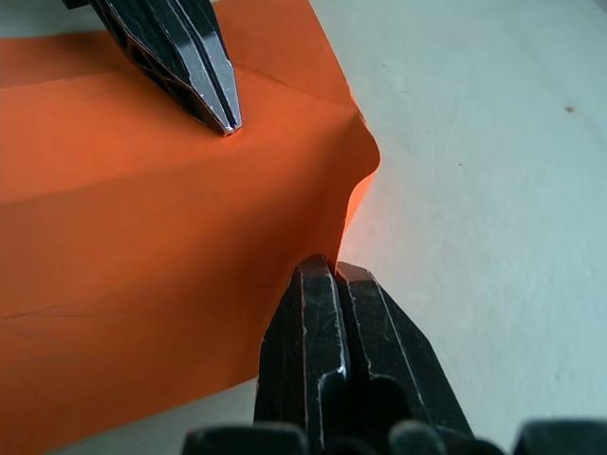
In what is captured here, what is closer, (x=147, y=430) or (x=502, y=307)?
(x=147, y=430)

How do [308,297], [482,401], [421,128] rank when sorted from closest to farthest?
[308,297] < [482,401] < [421,128]

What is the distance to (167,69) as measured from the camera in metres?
0.118

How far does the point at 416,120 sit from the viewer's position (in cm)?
14.8

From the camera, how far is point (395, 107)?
14.9 centimetres

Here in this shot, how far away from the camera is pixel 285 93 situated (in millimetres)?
137

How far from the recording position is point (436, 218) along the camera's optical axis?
0.130 m

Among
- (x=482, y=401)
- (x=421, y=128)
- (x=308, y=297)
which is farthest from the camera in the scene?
(x=421, y=128)

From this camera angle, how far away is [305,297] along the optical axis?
0.072m

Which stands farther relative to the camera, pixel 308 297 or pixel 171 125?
pixel 171 125

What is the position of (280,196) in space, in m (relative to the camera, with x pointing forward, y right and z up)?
(0.120, -0.008, 0.009)

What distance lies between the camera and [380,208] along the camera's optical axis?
12.9 cm

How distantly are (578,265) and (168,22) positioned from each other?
160mm

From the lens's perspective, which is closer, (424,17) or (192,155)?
(192,155)

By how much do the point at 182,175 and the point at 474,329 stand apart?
0.104 meters

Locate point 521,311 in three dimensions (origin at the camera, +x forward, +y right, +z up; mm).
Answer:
(118, 70, -28)

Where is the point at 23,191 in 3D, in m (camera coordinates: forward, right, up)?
(0.111, -0.085, 0.010)

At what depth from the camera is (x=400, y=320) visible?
0.069 meters

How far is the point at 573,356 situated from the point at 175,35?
0.159 metres

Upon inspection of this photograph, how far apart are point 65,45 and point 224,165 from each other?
7.7cm

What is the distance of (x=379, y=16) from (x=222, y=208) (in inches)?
4.89

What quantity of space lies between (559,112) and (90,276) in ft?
0.626

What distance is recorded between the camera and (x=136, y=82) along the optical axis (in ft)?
0.428
